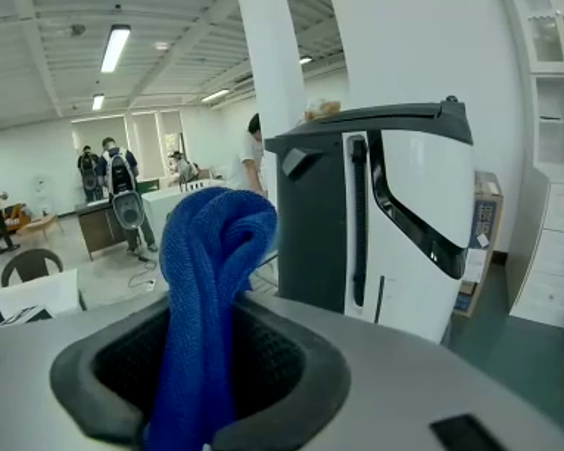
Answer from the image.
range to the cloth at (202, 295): 8.9 centimeters
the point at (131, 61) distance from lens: 222.2 centimeters
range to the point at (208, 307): 8.9 centimeters
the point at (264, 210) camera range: 11.1 centimeters
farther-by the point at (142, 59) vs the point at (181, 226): 220.7 centimeters
